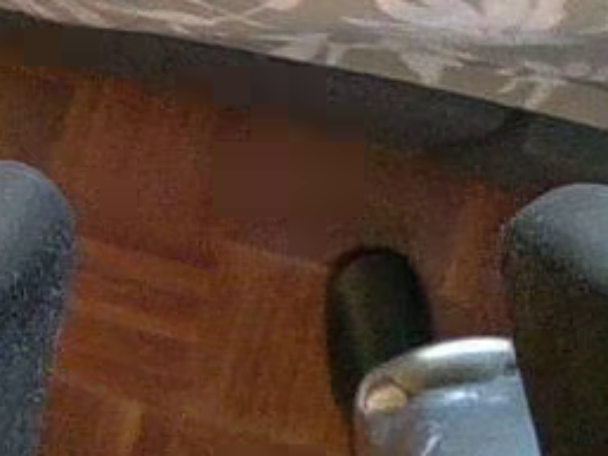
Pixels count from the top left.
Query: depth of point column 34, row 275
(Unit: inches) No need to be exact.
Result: 3
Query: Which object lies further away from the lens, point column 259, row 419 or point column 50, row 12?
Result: point column 259, row 419
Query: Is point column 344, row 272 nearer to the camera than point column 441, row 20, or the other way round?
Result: point column 441, row 20
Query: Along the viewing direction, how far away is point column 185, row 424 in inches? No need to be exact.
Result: 27
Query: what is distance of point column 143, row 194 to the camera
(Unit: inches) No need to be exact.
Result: 26
